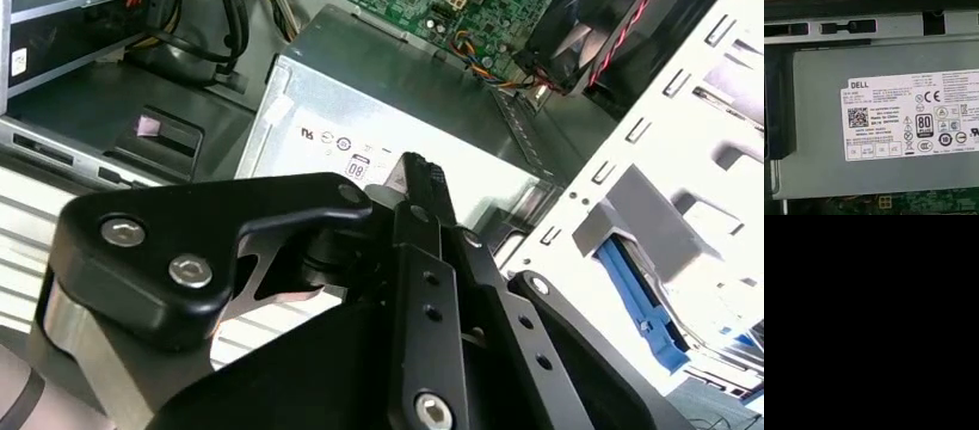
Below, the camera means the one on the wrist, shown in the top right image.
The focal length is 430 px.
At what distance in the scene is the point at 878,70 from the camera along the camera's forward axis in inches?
8.73

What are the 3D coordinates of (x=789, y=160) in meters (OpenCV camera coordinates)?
(-0.042, 0.026, 0.227)

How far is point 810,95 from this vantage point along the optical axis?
22.4cm

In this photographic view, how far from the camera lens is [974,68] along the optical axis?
0.220 metres

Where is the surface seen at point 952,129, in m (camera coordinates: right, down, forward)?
(0.042, 0.011, 0.223)

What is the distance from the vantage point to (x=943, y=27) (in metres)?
0.210

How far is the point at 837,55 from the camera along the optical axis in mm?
222

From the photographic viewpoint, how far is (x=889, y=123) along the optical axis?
224 mm

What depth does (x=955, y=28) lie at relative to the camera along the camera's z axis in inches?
8.26

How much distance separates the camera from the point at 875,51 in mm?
221

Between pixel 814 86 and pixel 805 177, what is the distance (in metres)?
0.047

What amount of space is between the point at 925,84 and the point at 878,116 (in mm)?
29

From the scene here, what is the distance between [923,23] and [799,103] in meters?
0.075

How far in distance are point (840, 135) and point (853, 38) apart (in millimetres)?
50

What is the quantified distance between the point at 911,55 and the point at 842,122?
4.9cm

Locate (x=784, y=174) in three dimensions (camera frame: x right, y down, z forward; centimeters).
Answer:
(-4.4, 3.4, 22.8)

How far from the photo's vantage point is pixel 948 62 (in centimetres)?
22.0
